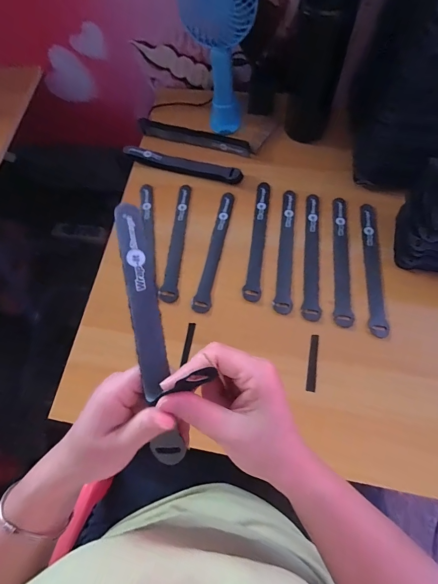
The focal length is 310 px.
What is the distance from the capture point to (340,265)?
1.454 ft

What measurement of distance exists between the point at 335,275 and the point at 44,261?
0.937 meters

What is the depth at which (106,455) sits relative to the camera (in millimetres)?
225

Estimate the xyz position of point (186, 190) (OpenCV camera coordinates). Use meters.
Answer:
(-0.053, -0.164, 0.509)

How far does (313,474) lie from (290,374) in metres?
0.179

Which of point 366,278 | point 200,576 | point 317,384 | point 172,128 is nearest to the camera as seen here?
point 200,576

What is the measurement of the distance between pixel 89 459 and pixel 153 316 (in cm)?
11.1

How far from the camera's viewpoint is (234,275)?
44.8cm

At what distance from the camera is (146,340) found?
229 millimetres

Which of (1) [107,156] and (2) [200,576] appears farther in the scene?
(1) [107,156]

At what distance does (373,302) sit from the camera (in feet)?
1.375

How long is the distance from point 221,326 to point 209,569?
0.253 metres

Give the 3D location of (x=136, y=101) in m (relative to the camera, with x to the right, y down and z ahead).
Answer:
(-0.266, -0.617, 1.018)

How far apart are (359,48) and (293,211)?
0.304m

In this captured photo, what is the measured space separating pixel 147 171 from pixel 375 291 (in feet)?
1.311

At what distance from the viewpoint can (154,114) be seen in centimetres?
61.9

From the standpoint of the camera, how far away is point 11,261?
941mm

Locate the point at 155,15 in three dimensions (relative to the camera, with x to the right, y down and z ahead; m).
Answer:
(-0.187, -0.810, 0.922)

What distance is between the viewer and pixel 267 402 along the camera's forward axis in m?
0.207

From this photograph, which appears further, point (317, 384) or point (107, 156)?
point (107, 156)

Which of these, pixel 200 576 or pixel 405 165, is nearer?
pixel 200 576

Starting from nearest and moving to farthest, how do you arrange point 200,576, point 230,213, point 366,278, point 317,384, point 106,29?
point 200,576
point 317,384
point 366,278
point 230,213
point 106,29

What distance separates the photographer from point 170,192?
1.672ft
